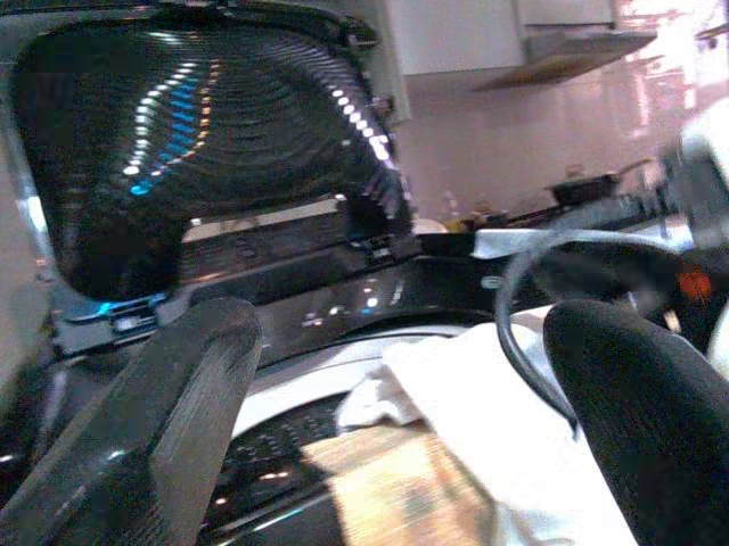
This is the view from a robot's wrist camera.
From the lens, the white cloth near (478, 399) is about 23.2 centimeters away.
Looking at the point at (49, 363) and the point at (170, 233), the camera sits closer to the point at (49, 363).
The distance between the lens and the point at (214, 190) is 50.7 centimeters.
Between the point at (269, 38) and the point at (62, 281), the one closer to the camera is the point at (62, 281).
The actual distance between the point at (172, 273) and the white cloth near (478, 399) is close to 40.5 centimeters.
The point at (172, 273) has a depth from the camera of 51.9 centimeters.
